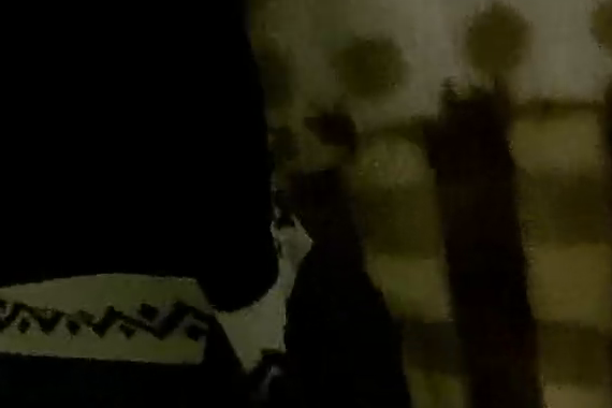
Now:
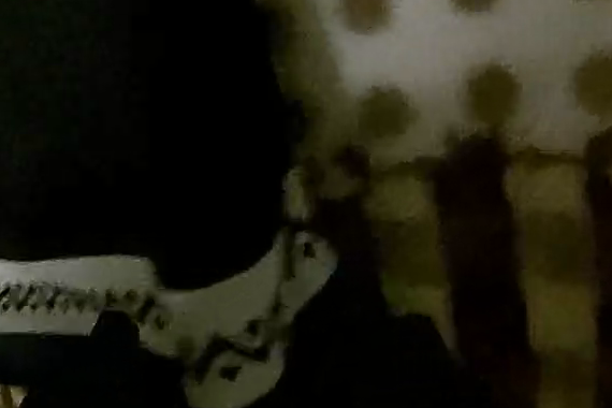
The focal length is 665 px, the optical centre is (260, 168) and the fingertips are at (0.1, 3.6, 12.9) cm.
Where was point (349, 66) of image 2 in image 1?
[330, 19]
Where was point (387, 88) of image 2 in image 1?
[375, 41]
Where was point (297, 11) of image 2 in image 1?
out of view
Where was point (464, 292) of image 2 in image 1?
[458, 263]
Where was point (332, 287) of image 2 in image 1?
[308, 271]
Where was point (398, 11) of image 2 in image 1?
out of view
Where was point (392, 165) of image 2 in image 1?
[380, 128]
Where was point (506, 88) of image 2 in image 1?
[512, 33]
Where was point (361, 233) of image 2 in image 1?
[342, 208]
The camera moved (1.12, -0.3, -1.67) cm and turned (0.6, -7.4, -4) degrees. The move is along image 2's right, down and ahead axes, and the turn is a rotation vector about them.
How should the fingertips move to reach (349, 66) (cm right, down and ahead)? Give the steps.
Match in image 1: (330, 19)
Lens distortion: small
Without the rotation = (330, 19) rotated by (-0.6, 7.4, 4) degrees = (429, 31)
Parallax in x = 429 - 349 = 80 px
Pixels from centre = 429 - 260 = 169 px
Depth = (focal length * move right - pixels from centre * move ahead) / parallax = (665 * 1.12 - 169 * (-1.67)) / 80 = (744.8 - (-282.23)) / 80 = 1027.03 / 80 = 12.8 cm
Right of the camera = (x - centre x) * depth / focal length = (349 - 260) * 12.8 / 665 = 1.7 cm
Down from the camera = (y - centre y) * depth / focal length = (66 - 168) * 12.8 / 665 = -2.0 cm
Offset = (right, down, depth) - fingertips = (1.7, -2.0, 12.8) - (0.1, 3.6, 12.9) = (1.6, -5.6, -0.1) cm
If I closed now, would that point be between the fingertips? no
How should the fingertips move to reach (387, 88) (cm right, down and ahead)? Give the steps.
Match in image 1: (375, 41)
Lens distortion: small
Without the rotation = (375, 41) rotated by (-0.6, 7.4, 4) degrees = (474, 56)
Parallax in x = 474 - 387 = 87 px
Pixels from centre = 474 - 260 = 214 px
Depth = (focal length * move right - pixels from centre * move ahead) / parallax = (665 * 1.12 - 214 * (-1.67)) / 87 = (744.8 - (-357.38)) / 87 = 1102.18 / 87 = 12.7 cm
Right of the camera = (x - centre x) * depth / focal length = (387 - 260) * 12.7 / 665 = 2.4 cm
Down from the camera = (y - centre y) * depth / focal length = (88 - 168) * 12.7 / 665 = -1.5 cm
Offset = (right, down, depth) - fingertips = (2.4, -1.5, 12.7) - (0.1, 3.6, 12.9) = (2.3, -5.1, -0.2) cm
If I closed now, would that point be between the fingertips? no
